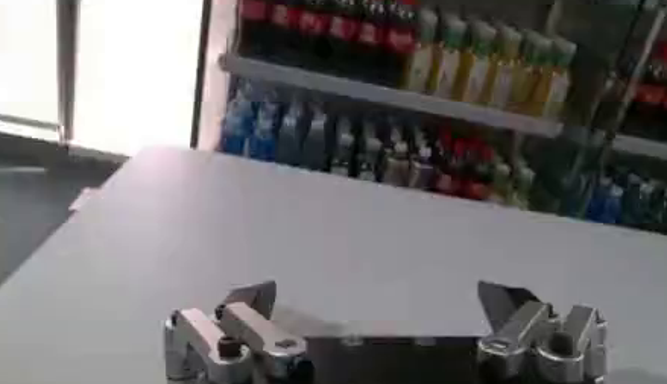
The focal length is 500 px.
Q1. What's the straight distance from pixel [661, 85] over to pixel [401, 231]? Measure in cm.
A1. About 117 cm, straight-line.

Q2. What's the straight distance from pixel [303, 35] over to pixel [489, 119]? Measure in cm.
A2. About 51 cm, straight-line.

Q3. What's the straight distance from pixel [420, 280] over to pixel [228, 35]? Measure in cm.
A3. About 100 cm, straight-line.

